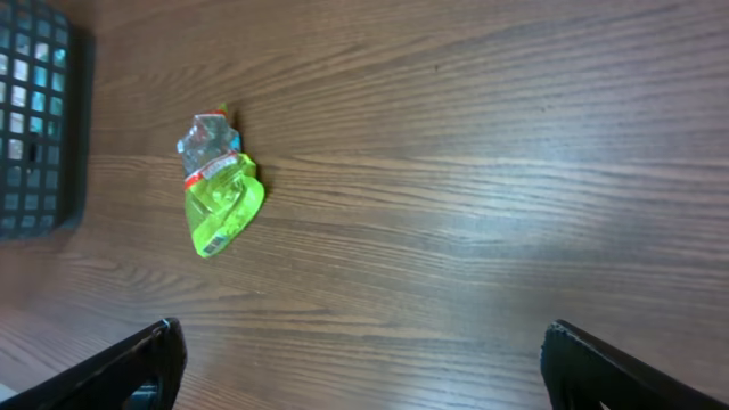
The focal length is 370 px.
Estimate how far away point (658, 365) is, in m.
0.27
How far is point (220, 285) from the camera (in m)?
0.46
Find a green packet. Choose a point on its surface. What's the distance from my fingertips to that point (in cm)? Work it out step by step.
Where the fingertips would meet: at (360, 338), depth ≈ 9.5 cm
Green packet: at (223, 188), depth ≈ 41.0 cm
Forward = object depth − fingertip depth = 41.0 − 9.5 = 31.5 cm
Right of the fingertips ≈ -15.3 cm
Down from the fingertips ≈ -5.1 cm
Distance = √(forward² + right² + down²) = √(31.5² + (-15.3)² + (-5.1)²) = 35.4 cm
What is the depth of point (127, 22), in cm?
57.3
